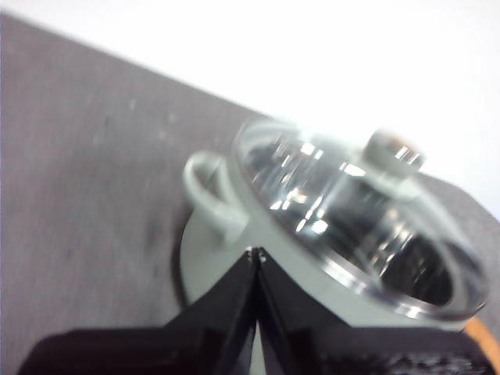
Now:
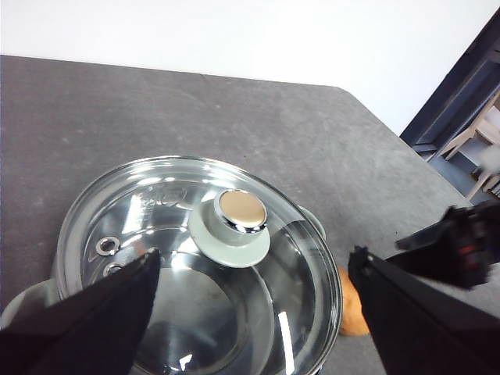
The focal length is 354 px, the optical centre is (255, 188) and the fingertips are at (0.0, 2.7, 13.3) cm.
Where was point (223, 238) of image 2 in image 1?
[381, 165]
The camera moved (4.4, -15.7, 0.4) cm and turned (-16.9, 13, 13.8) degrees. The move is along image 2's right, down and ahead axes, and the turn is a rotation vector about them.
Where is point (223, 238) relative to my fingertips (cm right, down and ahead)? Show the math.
In image 1: (381, 165)
Lens distortion: small
Corrected for the turn = (381, 165) rotated by (16.9, -13, -13.8) degrees = (280, 38)
Shift in y = 38 - 238 = -200 px
Pixels from centre = 38 - 188 = -150 px
Depth = (focal length * move down - pixels from centre * move ahead) / shift = (354 * (-15.7) - (-150) * 0.4) / (-200) = (-5557.8 - (-60)) / (-200) = -5497.8 / (-200) = 27.5 cm
Right of the camera = (x - centre x) * depth / focal length = (223 - 255) * 27.5 / 354 = -2.5 cm
Down from the camera = (y - centre y) * depth / focal length = (238 - 188) * 27.5 / 354 = 3.9 cm
Offset = (right, down, depth) - fingertips = (-2.5, 3.9, 27.5) - (0.0, 2.7, 13.3) = (-2.5, 1.2, 14.2) cm
Is that point where the fingertips would close? no
